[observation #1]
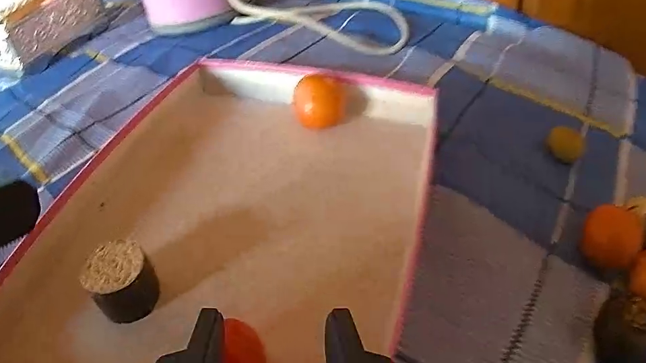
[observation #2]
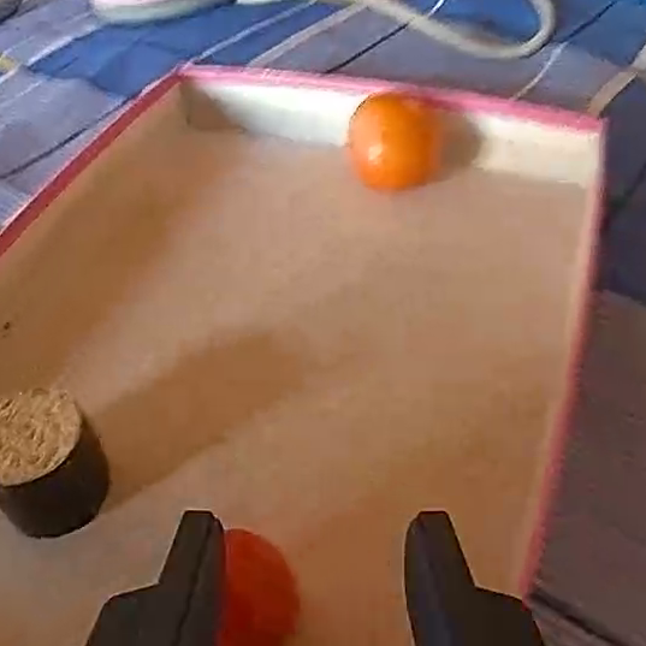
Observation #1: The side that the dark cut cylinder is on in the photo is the left.
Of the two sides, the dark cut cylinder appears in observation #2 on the left.
